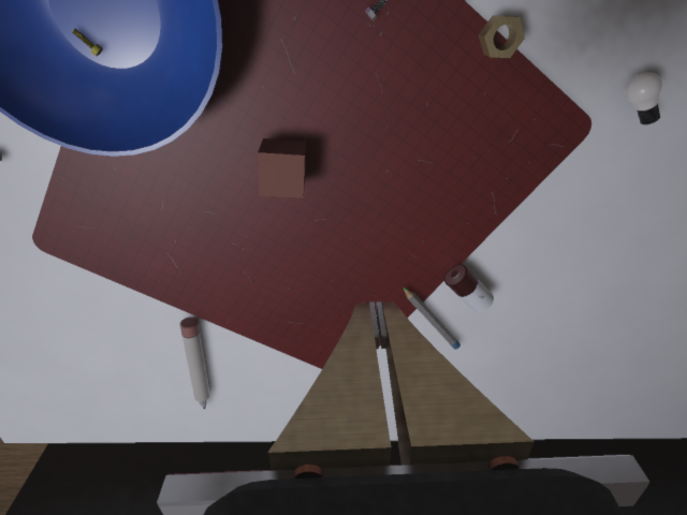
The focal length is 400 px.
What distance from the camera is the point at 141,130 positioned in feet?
0.961

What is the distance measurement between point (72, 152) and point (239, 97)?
5.81 inches

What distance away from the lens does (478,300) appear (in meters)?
0.404

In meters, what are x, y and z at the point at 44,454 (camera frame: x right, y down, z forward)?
(-0.467, 0.308, 0.631)

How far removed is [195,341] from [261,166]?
224mm

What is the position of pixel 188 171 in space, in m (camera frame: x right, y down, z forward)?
(-0.132, -0.073, 0.343)

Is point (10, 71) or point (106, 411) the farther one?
point (106, 411)

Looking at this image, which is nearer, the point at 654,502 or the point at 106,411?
the point at 106,411

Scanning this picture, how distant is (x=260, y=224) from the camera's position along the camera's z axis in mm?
374

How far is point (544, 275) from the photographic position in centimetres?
42.5

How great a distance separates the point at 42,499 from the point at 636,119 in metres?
0.853

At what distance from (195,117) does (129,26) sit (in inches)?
3.22

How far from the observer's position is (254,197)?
0.359 m

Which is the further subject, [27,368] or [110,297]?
[27,368]

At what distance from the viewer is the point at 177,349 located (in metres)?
0.459

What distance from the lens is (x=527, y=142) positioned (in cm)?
34.3

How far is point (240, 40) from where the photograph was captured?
0.956ft
